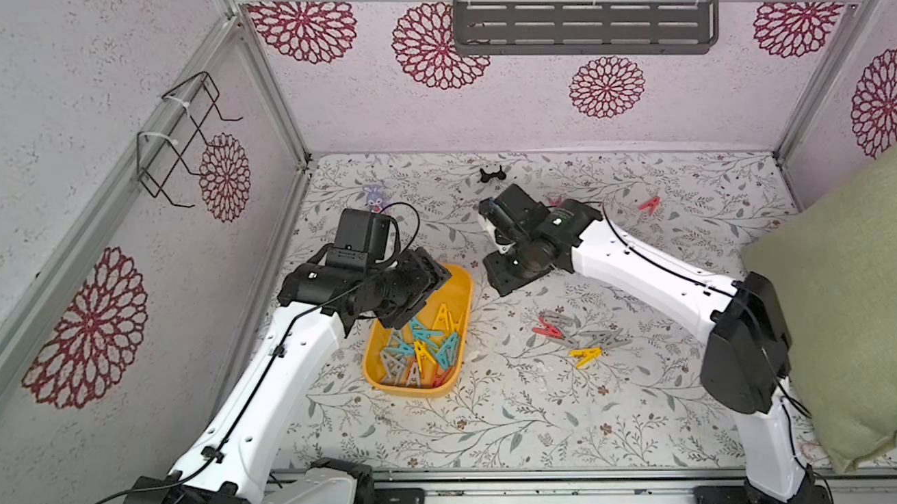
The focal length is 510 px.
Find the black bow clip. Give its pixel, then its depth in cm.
(501, 174), 119.9 cm
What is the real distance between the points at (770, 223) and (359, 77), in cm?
94.9
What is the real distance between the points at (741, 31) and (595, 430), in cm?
82.8
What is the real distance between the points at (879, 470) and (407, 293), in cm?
79.2
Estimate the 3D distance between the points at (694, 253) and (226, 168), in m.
0.950
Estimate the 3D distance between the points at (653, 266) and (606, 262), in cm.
5.6
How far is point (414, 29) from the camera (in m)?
1.030
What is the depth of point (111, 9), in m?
0.700
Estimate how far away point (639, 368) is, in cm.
90.5
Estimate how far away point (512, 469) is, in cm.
80.7
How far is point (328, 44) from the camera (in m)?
1.052
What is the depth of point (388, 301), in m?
0.661
